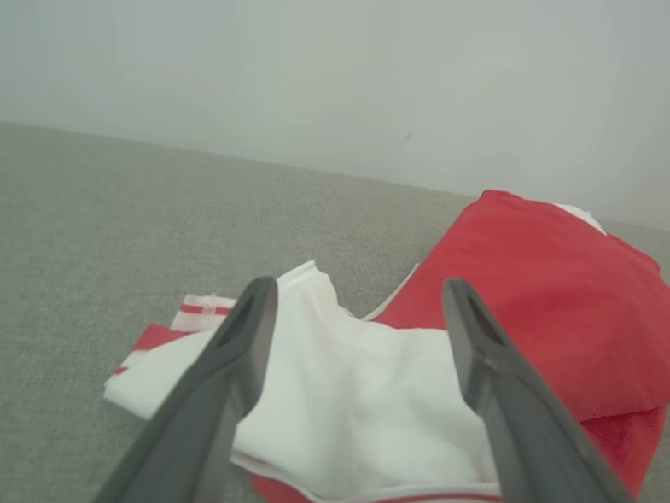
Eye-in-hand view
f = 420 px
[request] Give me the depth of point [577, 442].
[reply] 0.061 m
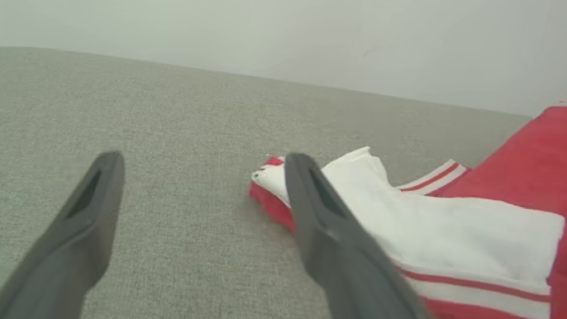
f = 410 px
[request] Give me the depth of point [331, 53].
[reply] 0.699 m
